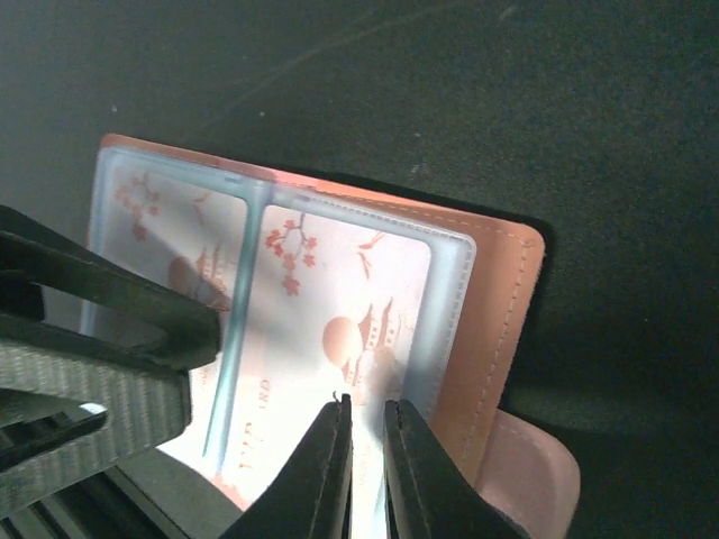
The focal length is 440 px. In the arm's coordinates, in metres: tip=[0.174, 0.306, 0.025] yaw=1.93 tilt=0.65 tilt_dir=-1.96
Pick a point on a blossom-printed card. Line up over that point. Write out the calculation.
Blossom-printed card: at (338, 286)
Spot straight below the gripper: (387, 410)
Offset right in the picture ≈ -0.013 m
Offset up in the picture ≈ 0.029 m
Picture right, in the arm's axes = (cos(yaw), sin(yaw)) = (cos(1.93), sin(1.93)) = (-0.352, 0.936)
Picture up, in the arm's axes = (-sin(yaw), cos(yaw)) = (-0.936, -0.352)
Move = offset right × picture right + offset up × picture up = -0.013 × (-0.352, 0.936) + 0.029 × (-0.936, -0.352) = (-0.023, -0.022) m
Goal = tip + move = (0.174, 0.306) + (-0.023, -0.022) = (0.151, 0.284) m
Length of the move = √((-0.023)² + (-0.022)²) = 0.032 m
Lined up to begin with (within 0.02 m)? 0.032 ≥ 0.02, so no
